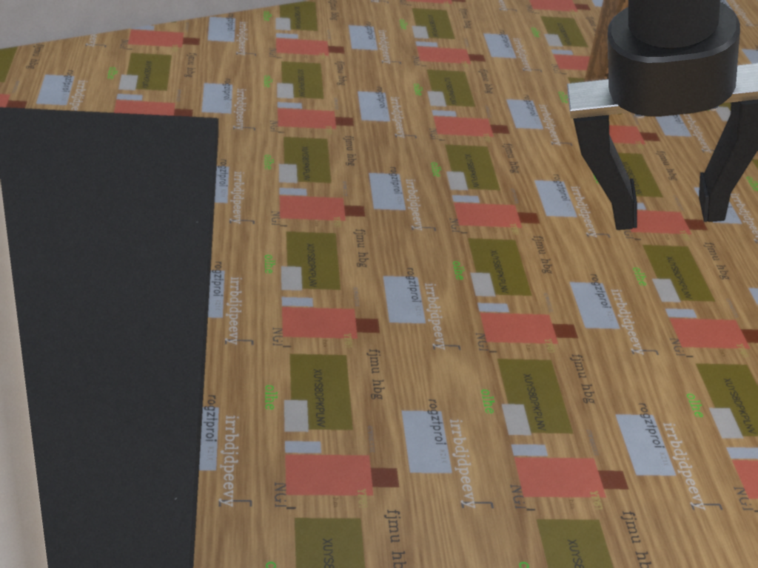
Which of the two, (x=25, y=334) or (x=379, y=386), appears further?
(x=379, y=386)

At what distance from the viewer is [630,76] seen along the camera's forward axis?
52.7 cm

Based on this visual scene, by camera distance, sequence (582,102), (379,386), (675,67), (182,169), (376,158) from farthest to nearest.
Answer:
(376,158), (379,386), (182,169), (582,102), (675,67)

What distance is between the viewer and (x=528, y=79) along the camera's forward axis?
9.073ft

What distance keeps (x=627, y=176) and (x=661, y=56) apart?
102mm

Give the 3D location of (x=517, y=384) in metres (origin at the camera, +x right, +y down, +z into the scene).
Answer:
(0.229, 0.165, 1.882)

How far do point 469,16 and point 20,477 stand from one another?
9.294ft

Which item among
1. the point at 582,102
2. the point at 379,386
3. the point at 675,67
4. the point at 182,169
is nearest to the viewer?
the point at 675,67

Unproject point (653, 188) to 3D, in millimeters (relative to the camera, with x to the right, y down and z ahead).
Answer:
(583, -202, 2420)

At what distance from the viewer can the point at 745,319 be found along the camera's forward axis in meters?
2.087

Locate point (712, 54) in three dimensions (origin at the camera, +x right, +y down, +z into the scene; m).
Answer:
(0.150, -0.103, 0.512)

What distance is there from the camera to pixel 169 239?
3.034 ft

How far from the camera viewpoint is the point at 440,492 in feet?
5.497

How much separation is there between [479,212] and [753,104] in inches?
68.28

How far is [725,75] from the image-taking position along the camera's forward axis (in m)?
0.525

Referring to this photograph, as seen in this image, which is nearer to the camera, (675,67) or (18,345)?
(18,345)

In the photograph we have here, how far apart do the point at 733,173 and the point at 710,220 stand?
1.39 inches

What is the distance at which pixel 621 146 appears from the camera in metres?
2.552

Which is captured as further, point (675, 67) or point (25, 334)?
point (25, 334)

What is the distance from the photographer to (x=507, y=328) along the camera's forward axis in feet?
6.549

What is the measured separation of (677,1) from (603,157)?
102 millimetres

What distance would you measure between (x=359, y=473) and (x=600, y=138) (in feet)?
3.888

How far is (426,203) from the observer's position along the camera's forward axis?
2286 mm
